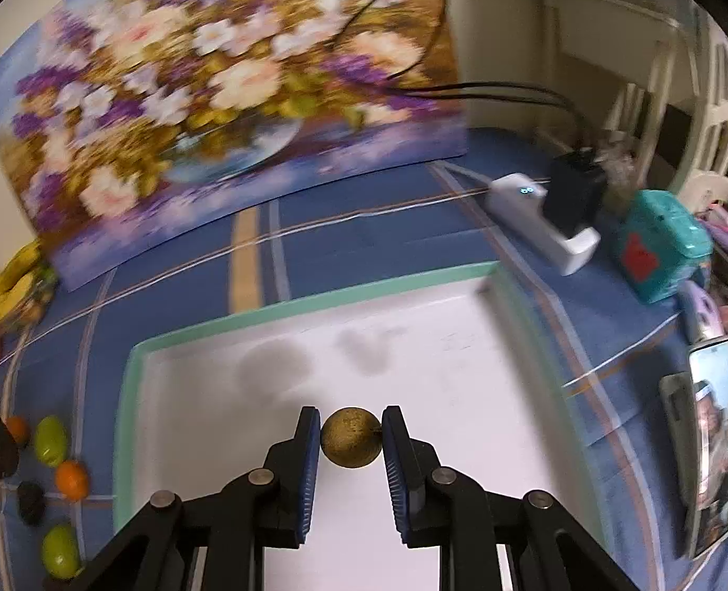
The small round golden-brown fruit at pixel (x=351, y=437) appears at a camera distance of 4.6 inches.
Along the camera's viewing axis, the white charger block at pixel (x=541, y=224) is 10.0 inches out.
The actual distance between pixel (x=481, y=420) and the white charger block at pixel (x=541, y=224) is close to 7.1 inches.
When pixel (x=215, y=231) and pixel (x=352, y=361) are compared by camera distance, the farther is pixel (x=215, y=231).
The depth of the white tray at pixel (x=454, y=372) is 8.0 inches.
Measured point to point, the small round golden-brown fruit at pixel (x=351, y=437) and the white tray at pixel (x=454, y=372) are 4.2 inches apart.
